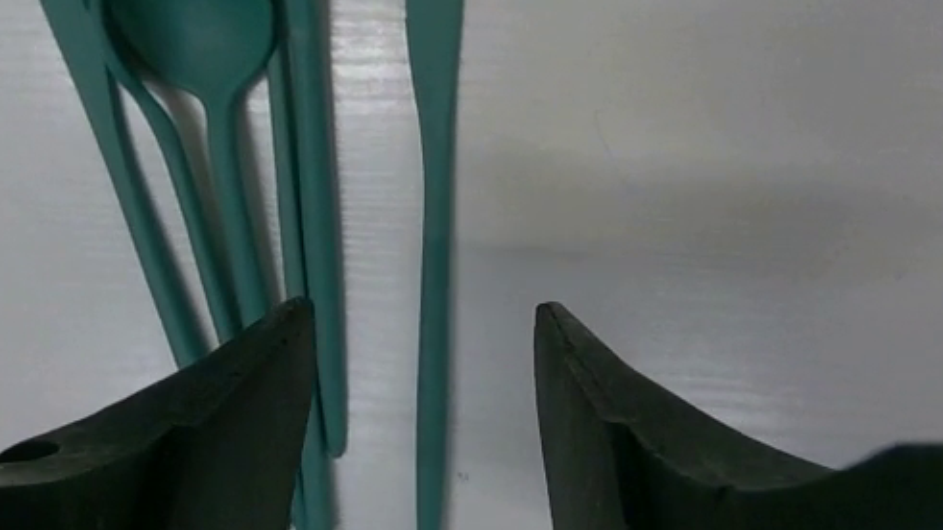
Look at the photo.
**Is 'go right' good advice for getting the gripper to the thin teal plastic spoon at [158, 120], judging by the camera view?**
No.

**Moving the thin teal plastic spoon at [158, 120] the least distance sideways to touch a side border, which border, left or right, would it touch?**
Left.

